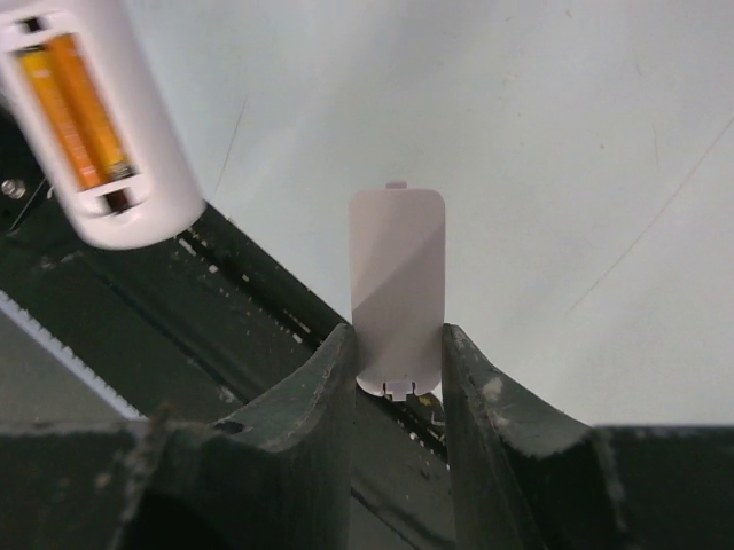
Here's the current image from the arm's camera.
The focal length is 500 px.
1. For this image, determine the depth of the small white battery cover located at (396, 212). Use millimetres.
Approximately 138 mm.
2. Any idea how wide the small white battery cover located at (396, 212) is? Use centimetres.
Approximately 2.7 cm.
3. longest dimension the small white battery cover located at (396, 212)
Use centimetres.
Approximately 6.8 cm.
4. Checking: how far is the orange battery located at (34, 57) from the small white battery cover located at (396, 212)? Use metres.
Approximately 0.124 m.
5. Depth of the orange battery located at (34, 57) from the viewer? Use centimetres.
Approximately 15.2 cm.
